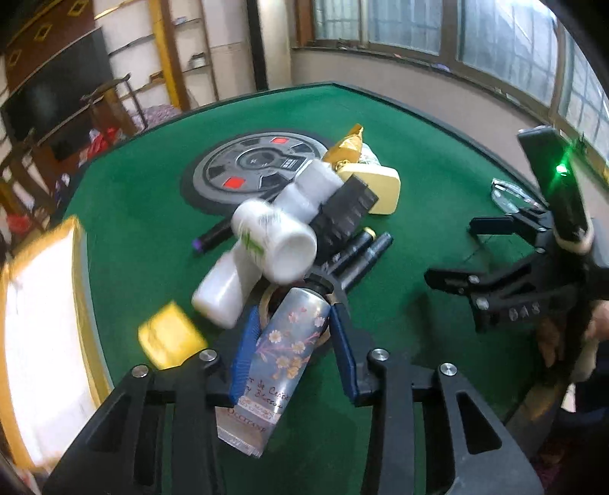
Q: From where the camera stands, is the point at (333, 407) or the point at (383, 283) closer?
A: The point at (333, 407).
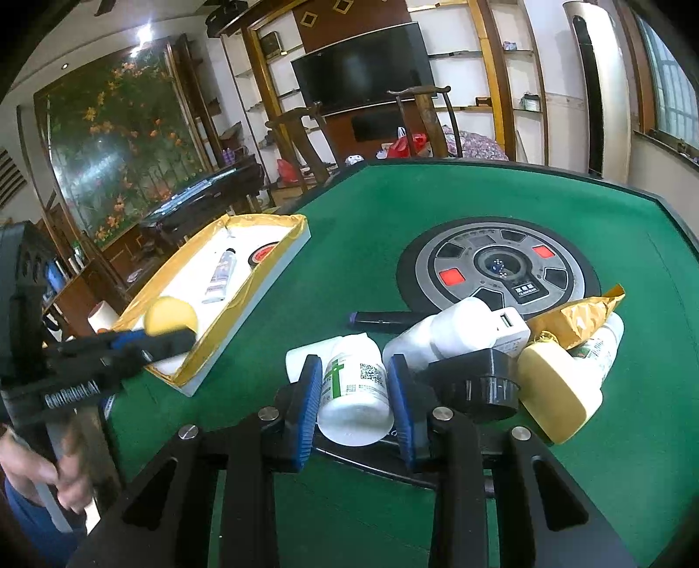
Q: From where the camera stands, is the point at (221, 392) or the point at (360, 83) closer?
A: The point at (221, 392).
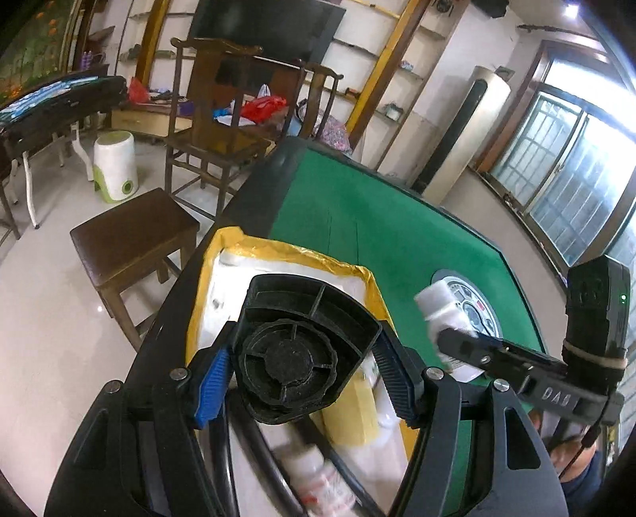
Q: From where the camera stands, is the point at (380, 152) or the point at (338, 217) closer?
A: The point at (338, 217).
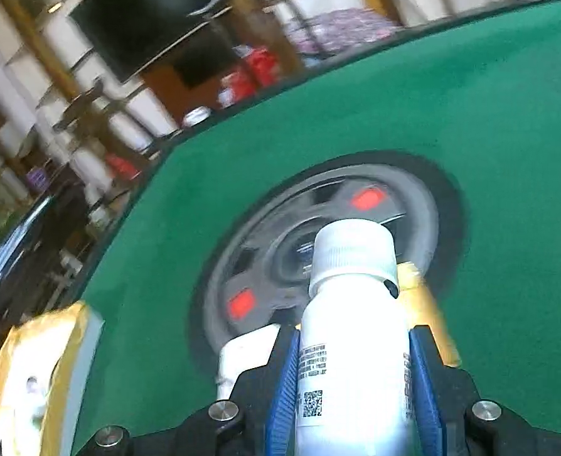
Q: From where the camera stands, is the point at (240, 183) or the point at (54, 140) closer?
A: The point at (240, 183).
